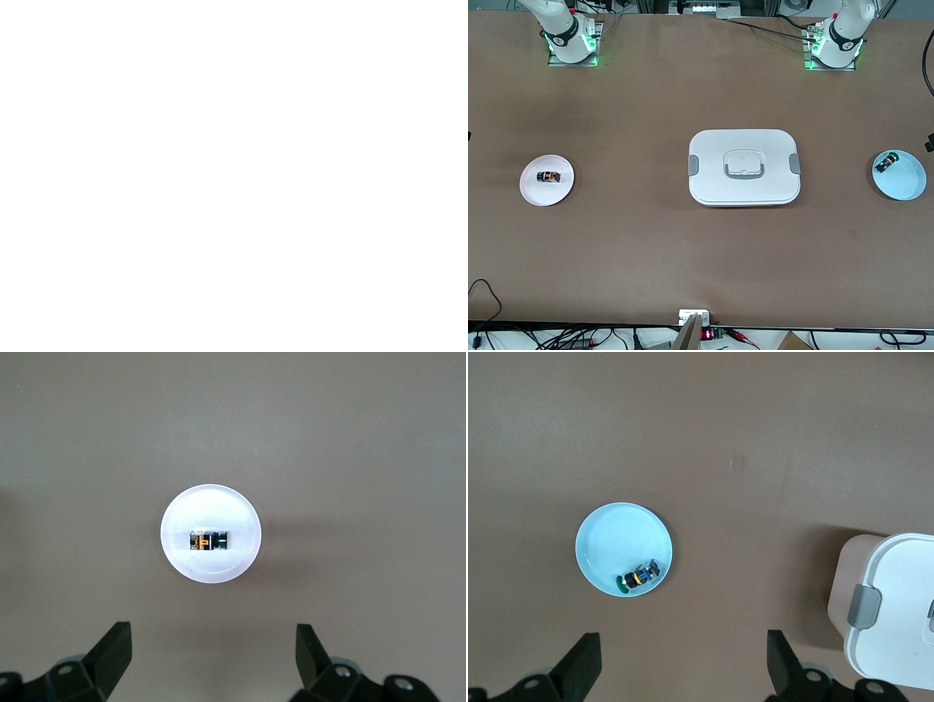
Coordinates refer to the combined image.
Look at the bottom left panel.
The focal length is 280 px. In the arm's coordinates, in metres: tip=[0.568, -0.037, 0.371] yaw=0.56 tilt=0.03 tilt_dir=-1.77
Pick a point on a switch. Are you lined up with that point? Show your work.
Switch: pixel (209, 540)
Where the gripper would land: (231, 532)
Offset right in the picture ~ -0.039 m
Offset up in the picture ~ -0.009 m
Picture right, in the arm's axes = (cos(yaw), sin(yaw)) = (cos(0.56), sin(0.56)) = (0.847, 0.531)
Picture up, in the arm's axes = (-sin(yaw), cos(yaw)) = (-0.531, 0.847)
Move = offset right * picture right + offset up * picture up = -0.039 * (0.847, 0.531) + (-0.009) * (-0.531, 0.847) = (-0.028, -0.028) m
New position = tip + move = (0.568, -0.037) + (-0.028, -0.028) = (0.540, -0.065) m
Length of the move = sqrt((-0.028)**2 + (-0.028)**2) = 0.040 m
Lined up (within 0.02 m)? 0.040 >= 0.02, so no
